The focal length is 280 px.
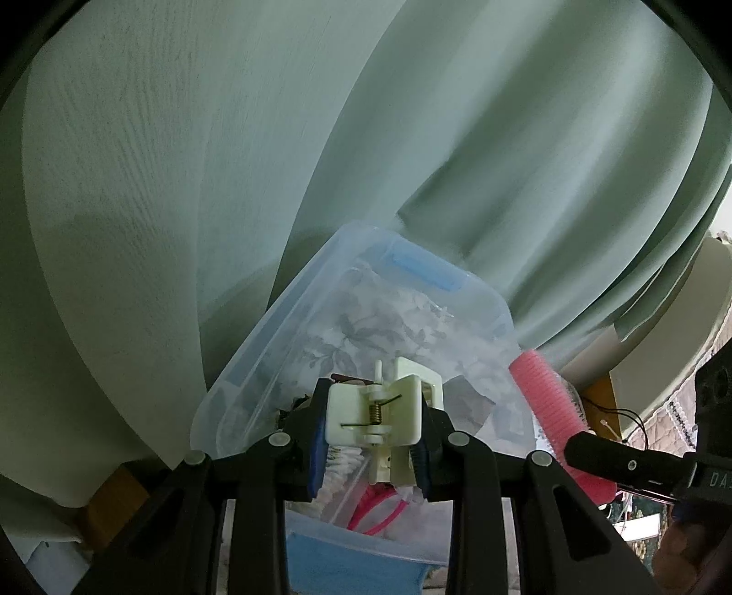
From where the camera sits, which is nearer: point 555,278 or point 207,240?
point 207,240

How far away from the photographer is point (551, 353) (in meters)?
0.534

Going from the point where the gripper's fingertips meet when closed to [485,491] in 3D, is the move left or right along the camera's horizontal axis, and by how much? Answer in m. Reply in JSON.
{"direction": "right", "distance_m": 0.031}

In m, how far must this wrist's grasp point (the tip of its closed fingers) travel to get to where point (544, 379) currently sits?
0.104

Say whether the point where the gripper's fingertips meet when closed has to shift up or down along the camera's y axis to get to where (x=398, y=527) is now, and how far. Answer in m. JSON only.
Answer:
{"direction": "down", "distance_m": 0.190}

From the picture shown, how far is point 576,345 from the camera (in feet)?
1.642

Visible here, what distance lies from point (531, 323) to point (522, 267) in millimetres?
120

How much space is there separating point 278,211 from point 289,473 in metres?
0.248

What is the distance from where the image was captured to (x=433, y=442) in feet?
0.258

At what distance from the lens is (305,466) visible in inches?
2.72

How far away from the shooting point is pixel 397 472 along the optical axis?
3.57 inches

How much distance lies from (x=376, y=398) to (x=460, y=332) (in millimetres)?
464

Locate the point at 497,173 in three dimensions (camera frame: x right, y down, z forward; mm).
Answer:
(198, -210, 346)

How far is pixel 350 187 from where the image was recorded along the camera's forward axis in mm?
362

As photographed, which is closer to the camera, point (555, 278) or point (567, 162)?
point (567, 162)

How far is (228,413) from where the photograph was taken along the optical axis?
4.73 inches

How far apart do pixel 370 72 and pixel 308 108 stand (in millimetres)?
153

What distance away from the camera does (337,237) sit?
0.864ft

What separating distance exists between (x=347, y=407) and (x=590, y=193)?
51.7cm

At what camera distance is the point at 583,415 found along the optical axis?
0.480m

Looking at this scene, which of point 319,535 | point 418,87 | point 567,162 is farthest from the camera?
point 567,162

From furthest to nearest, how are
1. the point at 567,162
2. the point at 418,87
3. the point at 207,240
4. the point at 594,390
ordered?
1. the point at 594,390
2. the point at 567,162
3. the point at 418,87
4. the point at 207,240

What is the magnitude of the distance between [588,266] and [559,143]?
0.214 meters

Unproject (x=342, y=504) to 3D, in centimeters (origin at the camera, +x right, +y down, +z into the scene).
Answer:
(-1.6, 13.4, 16.6)

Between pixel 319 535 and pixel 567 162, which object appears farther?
pixel 567 162

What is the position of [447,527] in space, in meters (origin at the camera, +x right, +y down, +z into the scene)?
(0.095, 0.246, 0.245)

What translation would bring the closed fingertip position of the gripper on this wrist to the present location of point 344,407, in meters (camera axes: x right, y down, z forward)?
(-0.007, -0.003, -0.037)
